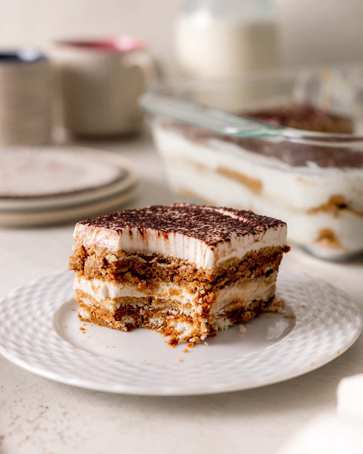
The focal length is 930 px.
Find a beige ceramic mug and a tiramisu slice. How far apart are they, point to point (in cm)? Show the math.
Beige ceramic mug: at (101, 84), depth ≈ 79.7 cm
Tiramisu slice: at (176, 269), depth ≈ 49.3 cm
Offset across the image ≈ 15.9 cm
Depth offset = 79.7 − 49.3 = 30.4 cm
Straight-line distance = √(offset across the image² + depth offset²) = √(15.9² + 30.4²) = 34.3 cm
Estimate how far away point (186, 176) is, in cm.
64.2
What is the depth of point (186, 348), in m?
0.477
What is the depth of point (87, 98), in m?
0.804
